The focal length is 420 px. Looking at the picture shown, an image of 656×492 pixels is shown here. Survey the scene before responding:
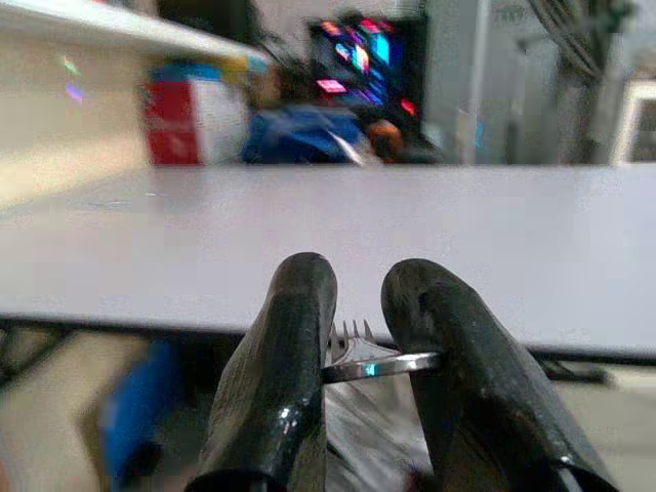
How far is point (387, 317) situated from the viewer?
98mm

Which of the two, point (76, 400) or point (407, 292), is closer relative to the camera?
point (407, 292)

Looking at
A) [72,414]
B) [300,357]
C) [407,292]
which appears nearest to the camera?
[300,357]

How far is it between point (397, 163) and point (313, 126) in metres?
0.225

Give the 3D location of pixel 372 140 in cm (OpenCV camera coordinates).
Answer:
(11.0, -25.9, 105.4)

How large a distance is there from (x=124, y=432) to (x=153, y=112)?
29.68 inches

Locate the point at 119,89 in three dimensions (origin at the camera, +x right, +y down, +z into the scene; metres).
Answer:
(-0.481, -0.352, 0.945)

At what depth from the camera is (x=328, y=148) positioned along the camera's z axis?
1026 millimetres

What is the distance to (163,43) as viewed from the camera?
2.809 ft

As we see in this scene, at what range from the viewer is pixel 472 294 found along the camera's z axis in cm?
7.6

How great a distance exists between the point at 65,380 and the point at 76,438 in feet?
0.417

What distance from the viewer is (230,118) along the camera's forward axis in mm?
1214

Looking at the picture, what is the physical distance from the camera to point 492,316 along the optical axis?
0.232ft

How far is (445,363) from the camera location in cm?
6.6

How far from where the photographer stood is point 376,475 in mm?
753

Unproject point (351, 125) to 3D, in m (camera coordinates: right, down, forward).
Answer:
(0.059, -0.319, 1.126)

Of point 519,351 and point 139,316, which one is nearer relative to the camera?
point 519,351

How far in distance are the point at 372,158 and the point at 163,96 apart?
0.533m

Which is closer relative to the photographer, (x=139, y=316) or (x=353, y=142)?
(x=139, y=316)

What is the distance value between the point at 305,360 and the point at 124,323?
0.300 metres

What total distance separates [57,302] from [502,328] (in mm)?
390

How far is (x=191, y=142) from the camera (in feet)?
3.410

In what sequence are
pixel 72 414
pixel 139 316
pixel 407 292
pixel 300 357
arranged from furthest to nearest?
pixel 72 414 > pixel 139 316 > pixel 407 292 > pixel 300 357
